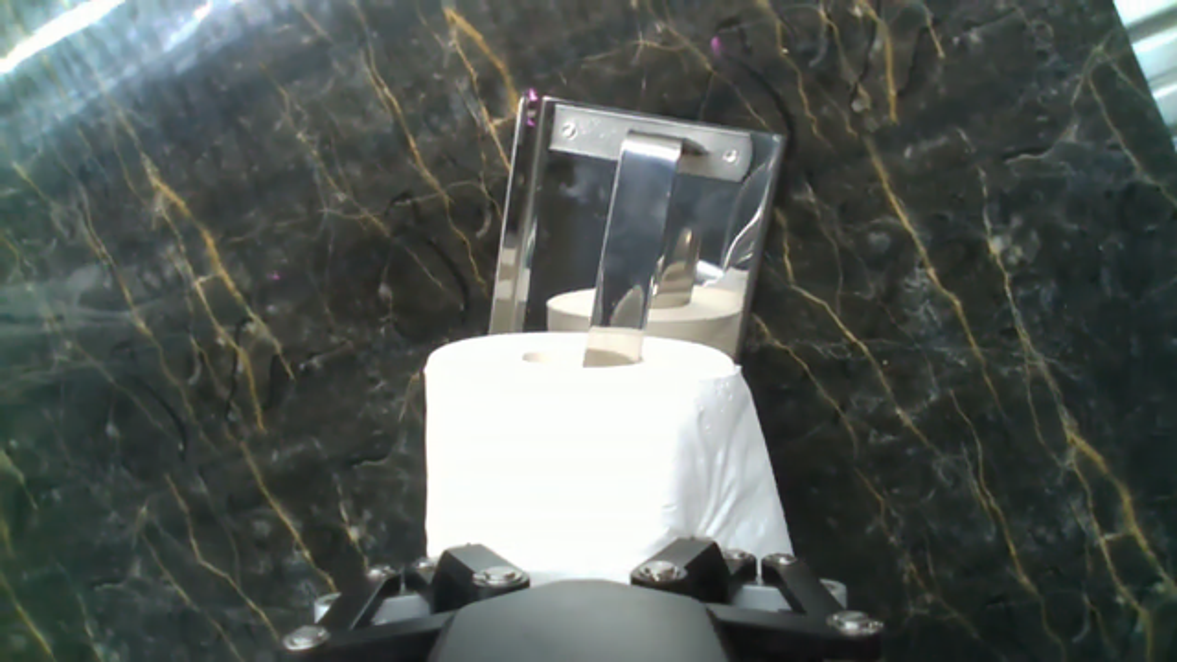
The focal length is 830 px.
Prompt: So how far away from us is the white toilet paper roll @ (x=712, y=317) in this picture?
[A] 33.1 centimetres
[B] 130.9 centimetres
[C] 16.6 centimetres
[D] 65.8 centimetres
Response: A

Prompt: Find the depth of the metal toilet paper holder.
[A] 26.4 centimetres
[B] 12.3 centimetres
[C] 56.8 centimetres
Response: A

